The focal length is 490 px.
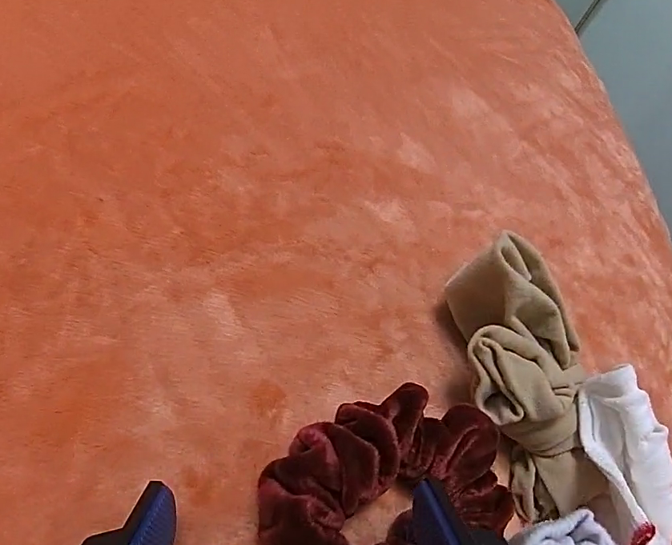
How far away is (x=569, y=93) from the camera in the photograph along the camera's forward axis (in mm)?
384

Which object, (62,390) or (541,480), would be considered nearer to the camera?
(62,390)

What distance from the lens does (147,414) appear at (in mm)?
133

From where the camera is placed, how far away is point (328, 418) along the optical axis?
0.508ft

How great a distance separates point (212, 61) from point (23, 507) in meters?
0.211

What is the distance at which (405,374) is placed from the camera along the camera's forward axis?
17.4cm

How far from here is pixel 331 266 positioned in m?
0.186

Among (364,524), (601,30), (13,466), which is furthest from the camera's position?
(601,30)

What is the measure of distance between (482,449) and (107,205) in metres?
0.153

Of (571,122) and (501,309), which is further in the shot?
(571,122)

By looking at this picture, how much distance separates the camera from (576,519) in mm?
116

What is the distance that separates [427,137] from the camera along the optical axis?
0.254 m

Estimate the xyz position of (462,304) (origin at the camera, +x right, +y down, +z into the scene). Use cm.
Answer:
(4.7, 1.1, 18.0)

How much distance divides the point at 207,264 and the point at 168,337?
0.031 m

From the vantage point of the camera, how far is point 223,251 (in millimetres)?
172

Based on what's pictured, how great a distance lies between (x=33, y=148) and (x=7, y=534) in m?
0.142

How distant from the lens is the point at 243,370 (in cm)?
15.2

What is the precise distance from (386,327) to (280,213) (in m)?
0.059

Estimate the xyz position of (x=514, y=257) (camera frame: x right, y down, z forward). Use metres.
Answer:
(0.061, -0.007, 0.161)

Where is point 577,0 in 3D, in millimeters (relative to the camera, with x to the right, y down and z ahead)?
(986, -1144, 1609)

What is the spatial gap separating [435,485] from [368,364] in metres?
0.068

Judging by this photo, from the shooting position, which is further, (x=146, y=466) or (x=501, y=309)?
(x=501, y=309)

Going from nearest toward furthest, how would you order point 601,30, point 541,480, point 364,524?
point 364,524, point 541,480, point 601,30
